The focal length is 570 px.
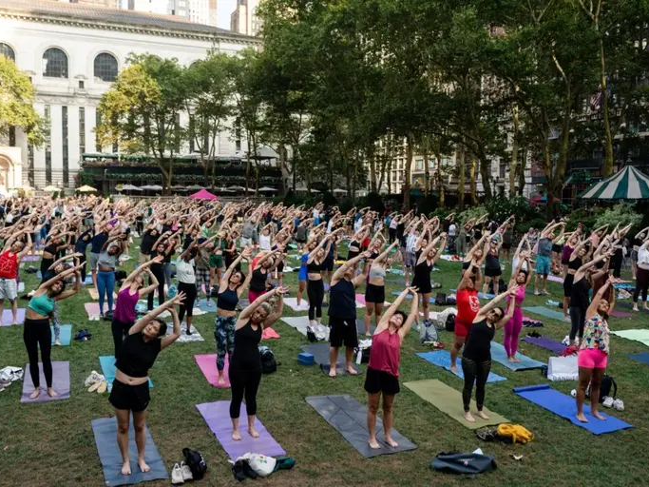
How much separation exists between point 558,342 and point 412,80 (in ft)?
70.1

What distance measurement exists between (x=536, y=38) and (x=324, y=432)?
69.8ft

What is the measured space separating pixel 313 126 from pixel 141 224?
20172mm

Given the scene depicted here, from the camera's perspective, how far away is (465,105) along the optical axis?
28.9 meters

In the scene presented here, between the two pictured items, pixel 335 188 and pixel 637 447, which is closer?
pixel 637 447

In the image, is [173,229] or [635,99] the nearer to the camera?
[173,229]

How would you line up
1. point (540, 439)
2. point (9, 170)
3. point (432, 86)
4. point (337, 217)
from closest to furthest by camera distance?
point (540, 439) → point (337, 217) → point (432, 86) → point (9, 170)

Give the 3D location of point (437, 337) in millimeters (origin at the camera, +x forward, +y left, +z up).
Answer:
(11221, -2208, -1829)

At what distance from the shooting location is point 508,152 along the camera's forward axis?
152 feet

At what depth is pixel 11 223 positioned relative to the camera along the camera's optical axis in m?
20.2

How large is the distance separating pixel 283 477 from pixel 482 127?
34.7 metres

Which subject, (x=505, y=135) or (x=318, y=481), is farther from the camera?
(x=505, y=135)

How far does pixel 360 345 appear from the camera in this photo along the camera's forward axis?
34.0ft

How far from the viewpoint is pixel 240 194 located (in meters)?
66.5

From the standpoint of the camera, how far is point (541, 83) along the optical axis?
25361 mm

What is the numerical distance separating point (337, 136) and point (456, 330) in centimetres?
3148

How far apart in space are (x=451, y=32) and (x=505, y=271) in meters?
10.7

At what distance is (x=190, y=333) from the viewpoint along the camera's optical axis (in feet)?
36.0

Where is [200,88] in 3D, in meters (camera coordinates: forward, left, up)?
(46.67, 10.22, 12.67)

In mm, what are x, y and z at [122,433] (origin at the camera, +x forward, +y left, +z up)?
(5802, 2070, -1938)

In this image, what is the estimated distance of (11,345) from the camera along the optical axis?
10.0 m

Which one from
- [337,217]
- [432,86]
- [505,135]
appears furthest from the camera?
[505,135]

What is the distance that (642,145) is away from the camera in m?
40.8
